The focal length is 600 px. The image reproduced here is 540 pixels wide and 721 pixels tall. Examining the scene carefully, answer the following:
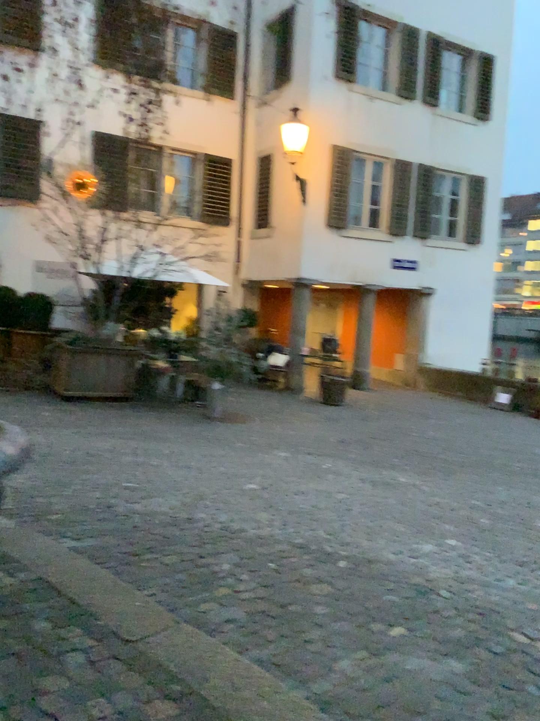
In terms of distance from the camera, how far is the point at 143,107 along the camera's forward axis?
3508 millimetres

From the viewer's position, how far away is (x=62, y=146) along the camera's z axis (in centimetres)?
361

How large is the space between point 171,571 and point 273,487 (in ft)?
5.72

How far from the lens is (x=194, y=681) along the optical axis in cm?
219

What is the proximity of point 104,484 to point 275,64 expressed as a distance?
10.7 feet

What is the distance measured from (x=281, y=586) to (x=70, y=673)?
1.36m

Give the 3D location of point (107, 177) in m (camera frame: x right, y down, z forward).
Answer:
(-1.00, -1.08, 3.69)

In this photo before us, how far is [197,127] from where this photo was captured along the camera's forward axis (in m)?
3.27

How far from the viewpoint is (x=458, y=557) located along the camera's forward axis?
3.73 meters

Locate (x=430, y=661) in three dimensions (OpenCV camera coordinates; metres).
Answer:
(0.72, 1.37, 2.65)

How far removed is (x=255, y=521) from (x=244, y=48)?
294 centimetres

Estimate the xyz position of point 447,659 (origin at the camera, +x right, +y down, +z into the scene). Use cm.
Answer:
(80, 137, 267)

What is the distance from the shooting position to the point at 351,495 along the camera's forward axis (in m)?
4.88

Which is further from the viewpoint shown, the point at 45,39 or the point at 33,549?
the point at 45,39

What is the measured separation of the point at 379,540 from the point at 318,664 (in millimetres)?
1450

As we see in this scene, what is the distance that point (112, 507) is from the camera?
419 centimetres

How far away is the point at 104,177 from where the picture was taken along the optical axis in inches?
145

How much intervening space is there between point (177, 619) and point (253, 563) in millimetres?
768

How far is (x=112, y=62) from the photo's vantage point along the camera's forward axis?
355cm
